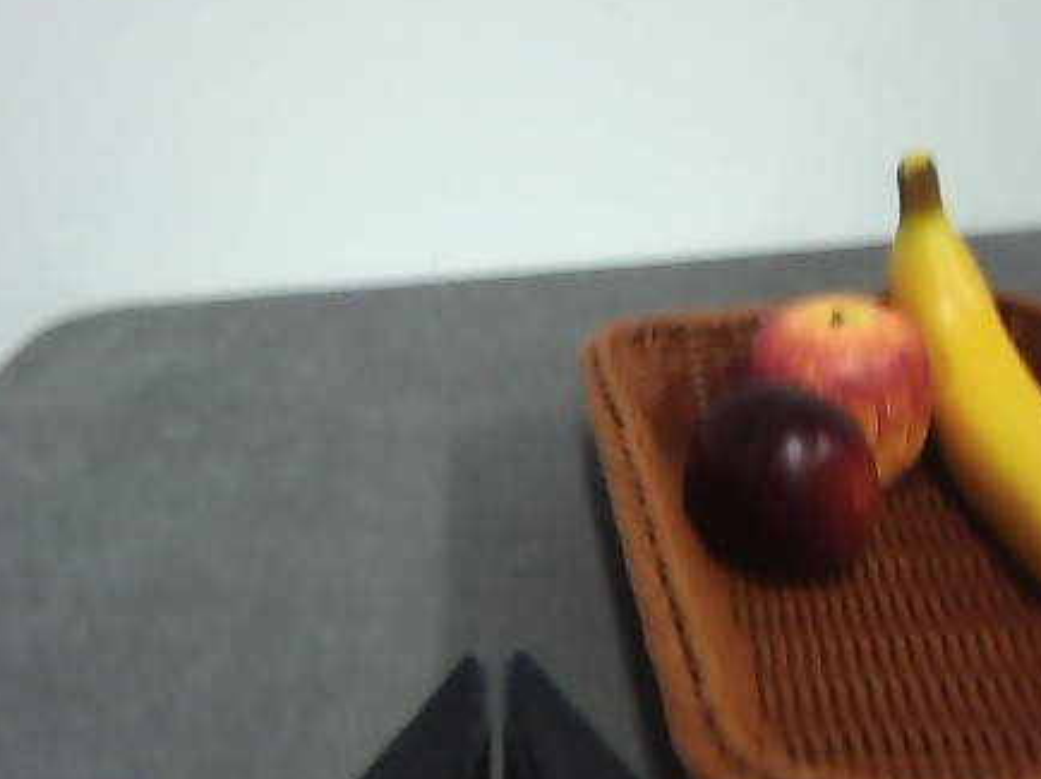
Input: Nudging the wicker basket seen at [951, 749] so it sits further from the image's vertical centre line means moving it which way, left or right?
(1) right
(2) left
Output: 1
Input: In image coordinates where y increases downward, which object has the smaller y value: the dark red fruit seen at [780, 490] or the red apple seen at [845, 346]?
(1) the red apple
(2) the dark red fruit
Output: 1
